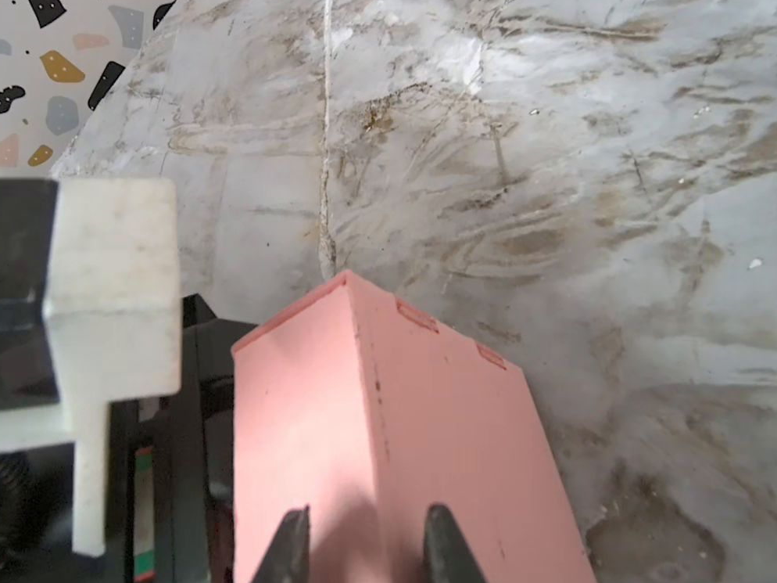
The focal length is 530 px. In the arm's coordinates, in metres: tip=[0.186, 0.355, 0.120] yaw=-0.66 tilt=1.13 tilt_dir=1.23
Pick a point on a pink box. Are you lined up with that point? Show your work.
Pink box: pixel (445, 422)
Spot straight below the gripper: (358, 536)
Gap right in the image ≈ 0.008 m
Gap up in the image ≈ 0.023 m
Image right, in the arm's axes = (cos(yaw), sin(yaw)) = (cos(-0.66), sin(-0.66)) = (0.790, -0.613)
Image up, in the arm's axes = (-sin(yaw), cos(yaw)) = (0.613, 0.790)
Move = gap right * image right + gap up * image up = 0.008 * (0.790, -0.613) + 0.023 * (0.613, 0.790) = (0.020, 0.013) m
New position = tip + move = (0.186, 0.355) + (0.020, 0.013) = (0.206, 0.368) m
Distance to move = sqrt(0.020^2 + 0.013^2) = 0.024 m
Lined up (within 0.02 m)? 0.024 >= 0.02, so no
